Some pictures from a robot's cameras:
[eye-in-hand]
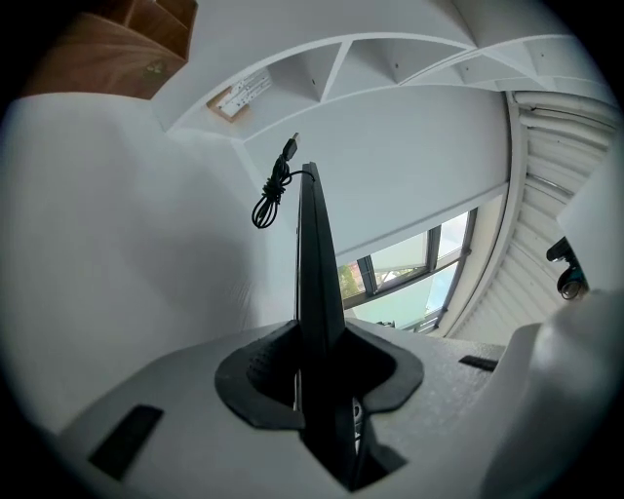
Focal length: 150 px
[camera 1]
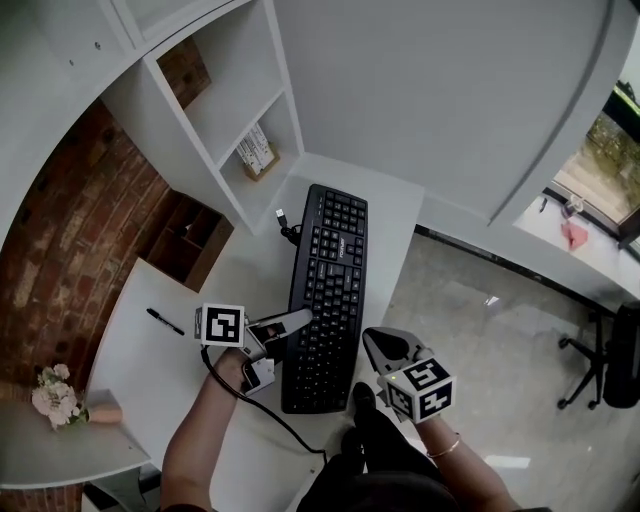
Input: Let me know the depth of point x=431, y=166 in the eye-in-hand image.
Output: Approximately 28.0 inches.
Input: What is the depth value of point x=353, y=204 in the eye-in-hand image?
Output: Approximately 32.5 inches.
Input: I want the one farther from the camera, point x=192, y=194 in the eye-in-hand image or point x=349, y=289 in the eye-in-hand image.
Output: Point x=349, y=289 in the eye-in-hand image.
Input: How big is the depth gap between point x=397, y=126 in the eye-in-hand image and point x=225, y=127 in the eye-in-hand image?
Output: Approximately 12.6 inches.
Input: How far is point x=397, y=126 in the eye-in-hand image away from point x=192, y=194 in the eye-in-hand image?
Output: Approximately 36.9 inches.
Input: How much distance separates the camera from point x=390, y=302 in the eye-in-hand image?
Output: Approximately 79.1 inches.
